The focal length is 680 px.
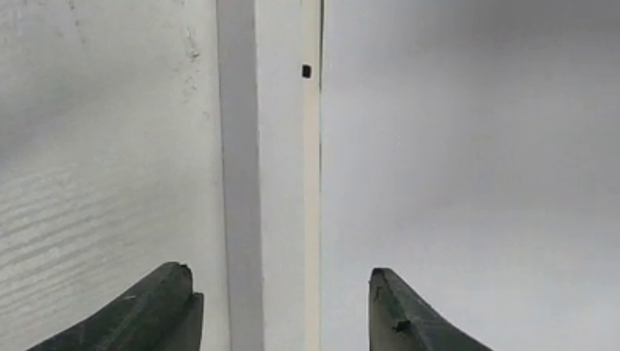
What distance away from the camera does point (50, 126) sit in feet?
0.683

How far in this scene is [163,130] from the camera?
0.756 ft

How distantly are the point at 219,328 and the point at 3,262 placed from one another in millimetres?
85

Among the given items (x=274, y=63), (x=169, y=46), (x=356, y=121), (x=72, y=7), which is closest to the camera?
(x=72, y=7)

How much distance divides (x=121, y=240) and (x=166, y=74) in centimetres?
5.8

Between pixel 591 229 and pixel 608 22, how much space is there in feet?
0.386

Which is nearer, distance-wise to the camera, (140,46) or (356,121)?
(140,46)

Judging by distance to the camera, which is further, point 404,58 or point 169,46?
point 404,58

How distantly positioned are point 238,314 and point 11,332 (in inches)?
3.30

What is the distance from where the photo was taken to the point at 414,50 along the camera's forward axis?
28.8 centimetres

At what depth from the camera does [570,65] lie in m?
0.354

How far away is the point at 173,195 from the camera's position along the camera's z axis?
237mm

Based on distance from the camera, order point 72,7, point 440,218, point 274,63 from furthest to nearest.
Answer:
point 440,218 > point 274,63 > point 72,7

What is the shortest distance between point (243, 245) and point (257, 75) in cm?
6.4

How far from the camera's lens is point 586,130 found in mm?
374

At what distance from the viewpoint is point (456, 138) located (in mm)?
314

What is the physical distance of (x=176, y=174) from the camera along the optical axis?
23.6 cm

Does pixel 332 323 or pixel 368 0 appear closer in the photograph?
pixel 368 0

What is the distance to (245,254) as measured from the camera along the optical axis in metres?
0.259

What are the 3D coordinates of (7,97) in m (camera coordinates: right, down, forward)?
(-0.089, -0.023, 0.199)

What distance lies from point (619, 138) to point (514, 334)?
130mm

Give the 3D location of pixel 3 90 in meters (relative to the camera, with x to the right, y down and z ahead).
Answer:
(-0.090, -0.025, 0.198)

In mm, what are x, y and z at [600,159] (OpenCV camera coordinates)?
(166, -9, 388)
